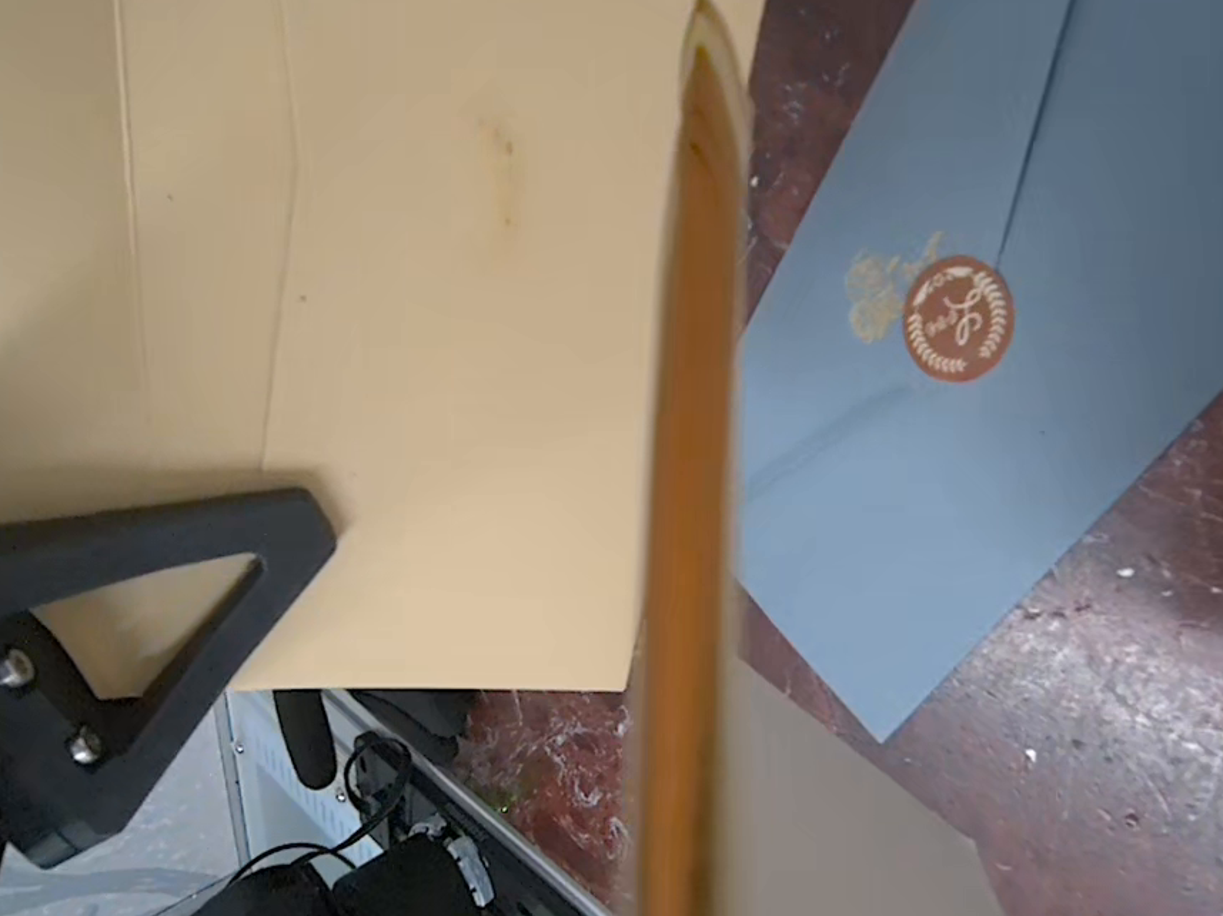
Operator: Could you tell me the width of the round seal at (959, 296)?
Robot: 28 mm.
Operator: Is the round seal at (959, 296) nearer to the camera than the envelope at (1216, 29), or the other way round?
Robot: The envelope.
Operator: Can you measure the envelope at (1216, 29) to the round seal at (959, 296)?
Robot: 72 mm.
